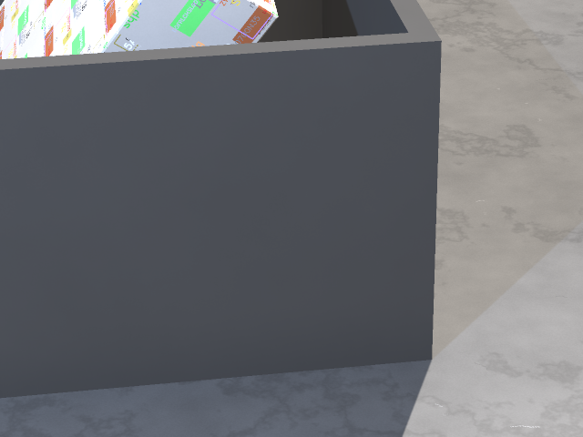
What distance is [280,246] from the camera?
0.683 metres

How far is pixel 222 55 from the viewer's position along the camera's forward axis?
63.5 centimetres

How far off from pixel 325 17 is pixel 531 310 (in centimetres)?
26.0

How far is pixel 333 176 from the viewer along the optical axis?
66.9cm

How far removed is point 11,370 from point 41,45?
0.174 metres

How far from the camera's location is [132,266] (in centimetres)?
67.7

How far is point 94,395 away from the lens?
2.304 feet

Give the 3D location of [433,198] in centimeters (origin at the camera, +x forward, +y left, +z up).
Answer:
(68.1, -6.7, 1.0)

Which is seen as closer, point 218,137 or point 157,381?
point 218,137

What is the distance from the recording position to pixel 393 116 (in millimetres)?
659

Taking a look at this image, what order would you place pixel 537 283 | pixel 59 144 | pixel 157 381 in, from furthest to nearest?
pixel 537 283 → pixel 157 381 → pixel 59 144

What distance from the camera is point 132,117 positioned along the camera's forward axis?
2.109 ft

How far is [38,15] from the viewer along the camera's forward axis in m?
0.788

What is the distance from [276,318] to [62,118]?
146mm

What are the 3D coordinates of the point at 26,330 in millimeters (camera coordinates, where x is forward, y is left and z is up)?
(686, 126, -53)

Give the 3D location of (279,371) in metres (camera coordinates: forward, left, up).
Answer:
(0.716, 0.006, -0.076)

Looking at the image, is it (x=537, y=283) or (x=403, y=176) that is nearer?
(x=403, y=176)

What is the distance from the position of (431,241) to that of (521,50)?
439 mm

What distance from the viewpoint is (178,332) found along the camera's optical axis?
69.8 centimetres

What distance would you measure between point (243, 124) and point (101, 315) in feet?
0.388

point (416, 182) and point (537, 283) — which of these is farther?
point (537, 283)

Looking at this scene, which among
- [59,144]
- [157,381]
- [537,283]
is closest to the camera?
[59,144]

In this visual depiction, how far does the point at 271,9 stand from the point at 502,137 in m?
0.328
